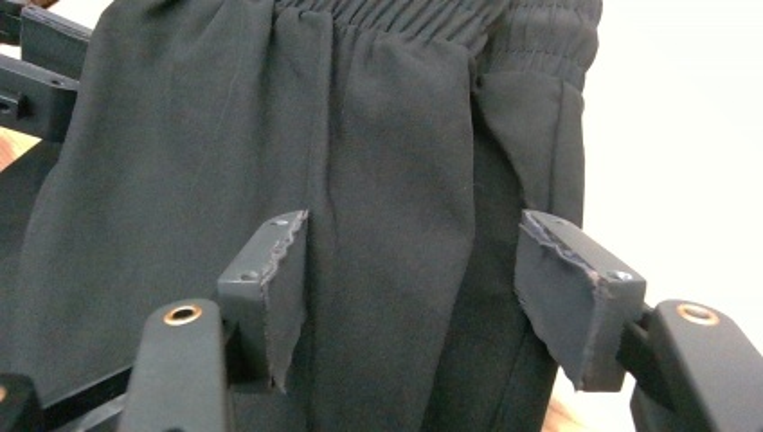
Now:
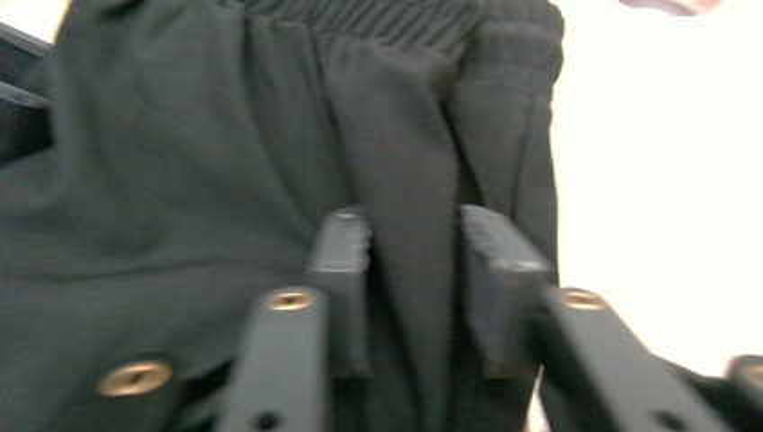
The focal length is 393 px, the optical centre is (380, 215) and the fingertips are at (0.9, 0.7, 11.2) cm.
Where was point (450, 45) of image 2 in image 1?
[472, 39]
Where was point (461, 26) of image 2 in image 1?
[484, 18]
